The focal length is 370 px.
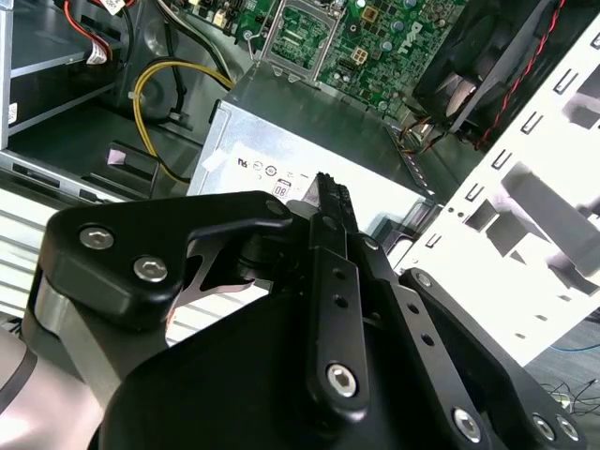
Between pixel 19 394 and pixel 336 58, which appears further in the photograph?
pixel 19 394

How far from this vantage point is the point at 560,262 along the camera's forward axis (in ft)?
1.422

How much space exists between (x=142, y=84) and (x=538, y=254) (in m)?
0.449

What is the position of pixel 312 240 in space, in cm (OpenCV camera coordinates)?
(0.4, 0.5, 10.5)

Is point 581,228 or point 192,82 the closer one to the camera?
point 581,228

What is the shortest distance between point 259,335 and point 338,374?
0.019m

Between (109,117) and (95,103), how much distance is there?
2.1 cm

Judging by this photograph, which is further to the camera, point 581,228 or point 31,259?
point 581,228

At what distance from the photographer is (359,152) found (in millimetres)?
239

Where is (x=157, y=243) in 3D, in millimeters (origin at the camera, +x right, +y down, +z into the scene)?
(-30, 4, 80)

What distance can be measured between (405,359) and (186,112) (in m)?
0.337

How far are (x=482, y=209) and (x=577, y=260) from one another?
105 mm

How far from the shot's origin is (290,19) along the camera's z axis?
0.303 m

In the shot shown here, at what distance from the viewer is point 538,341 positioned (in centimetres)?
51.6

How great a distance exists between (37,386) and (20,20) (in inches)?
13.83

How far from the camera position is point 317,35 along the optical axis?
0.308m

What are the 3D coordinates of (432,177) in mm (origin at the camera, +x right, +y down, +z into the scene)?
(94, -32, 260)

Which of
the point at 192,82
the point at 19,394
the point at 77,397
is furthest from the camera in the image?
the point at 77,397

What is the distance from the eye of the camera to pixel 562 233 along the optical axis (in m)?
0.312

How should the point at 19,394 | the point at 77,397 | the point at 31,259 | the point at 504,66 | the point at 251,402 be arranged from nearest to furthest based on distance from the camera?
the point at 251,402 → the point at 504,66 → the point at 31,259 → the point at 19,394 → the point at 77,397

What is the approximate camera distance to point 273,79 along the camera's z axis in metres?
0.290

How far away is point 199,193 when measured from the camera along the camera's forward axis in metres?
0.231

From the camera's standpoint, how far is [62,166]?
0.250 m
